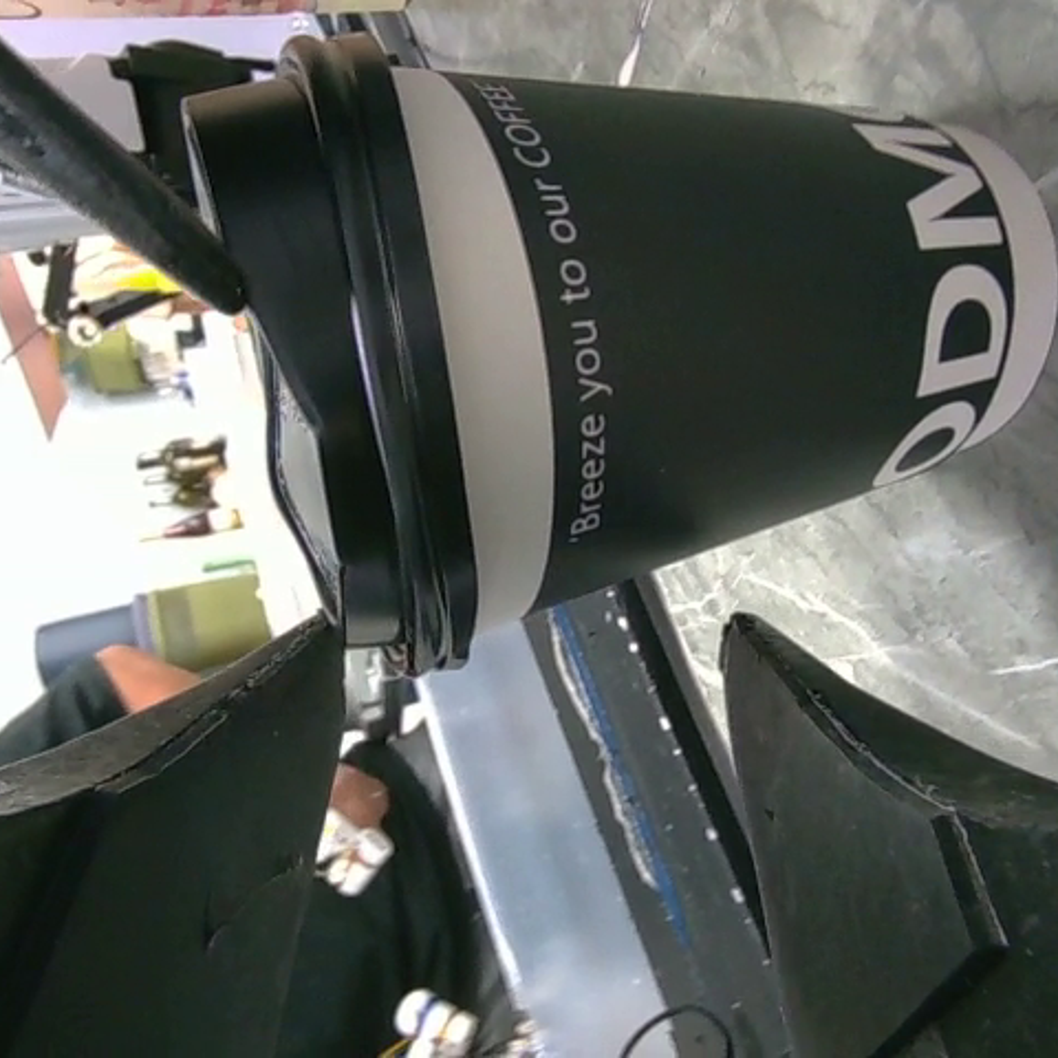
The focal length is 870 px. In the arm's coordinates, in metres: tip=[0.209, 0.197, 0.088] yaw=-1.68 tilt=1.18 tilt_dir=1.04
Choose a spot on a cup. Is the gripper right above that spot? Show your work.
Cup: at (589, 331)
Spot straight below the gripper: (917, 536)
Offset right in the image: about 0.029 m (as if seen from straight overhead; perspective puts the point's pixel left of the landing spot)
Offset up in the image: about 0.059 m
Image right, in the arm's axes = (cos(yaw), sin(yaw)) = (cos(-1.68), sin(-1.68)) = (-0.109, -0.994)
Image up, in the arm's axes = (-sin(yaw), cos(yaw)) = (0.994, -0.109)
Move = offset right * image right + offset up * image up = 0.029 * (-0.109, -0.994) + 0.059 * (0.994, -0.109) = (0.055, -0.035) m
New position = tip + move = (0.209, 0.197) + (0.055, -0.035) = (0.264, 0.162) m
Length of the move = sqrt(0.055^2 + (-0.035)^2) = 0.065 m
Lined up (within 0.02 m)? 0.065 >= 0.02, so no
